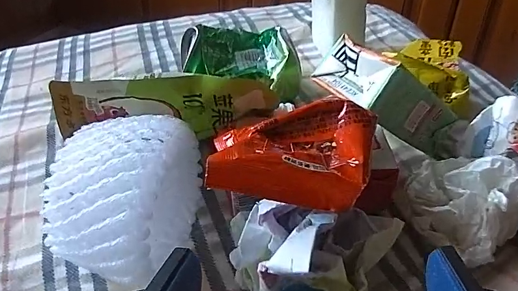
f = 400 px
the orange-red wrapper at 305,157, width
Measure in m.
0.060 meters
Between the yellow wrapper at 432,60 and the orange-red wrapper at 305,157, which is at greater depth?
the yellow wrapper
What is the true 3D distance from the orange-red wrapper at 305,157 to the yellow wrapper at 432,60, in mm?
170 millimeters
